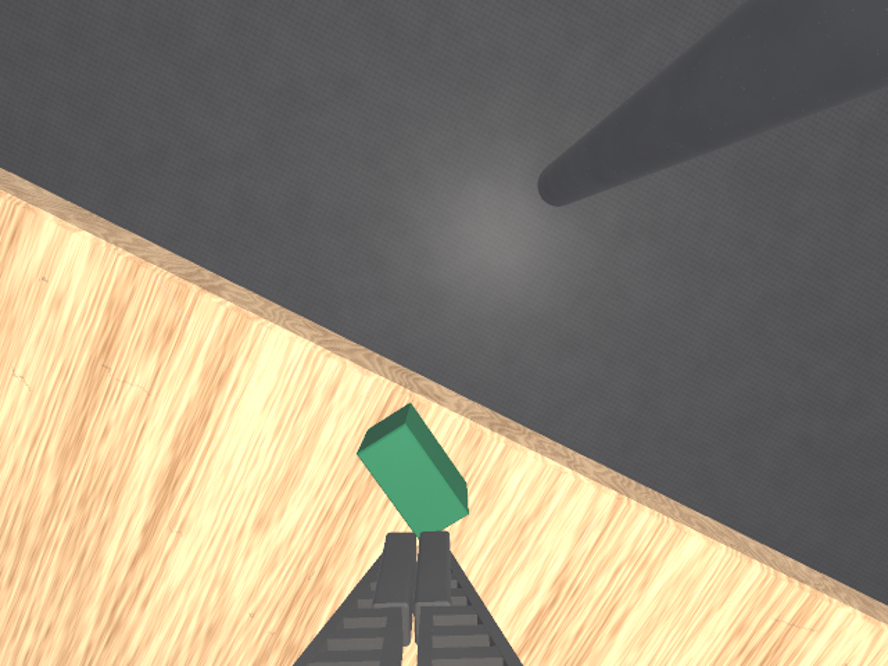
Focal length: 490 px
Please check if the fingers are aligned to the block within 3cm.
Yes
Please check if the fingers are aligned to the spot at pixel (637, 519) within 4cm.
No
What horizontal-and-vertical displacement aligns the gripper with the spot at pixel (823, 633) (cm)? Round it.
16cm right, 6cm down
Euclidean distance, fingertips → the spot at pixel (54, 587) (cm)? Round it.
About 16cm
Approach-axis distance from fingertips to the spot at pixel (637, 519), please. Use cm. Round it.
About 4cm
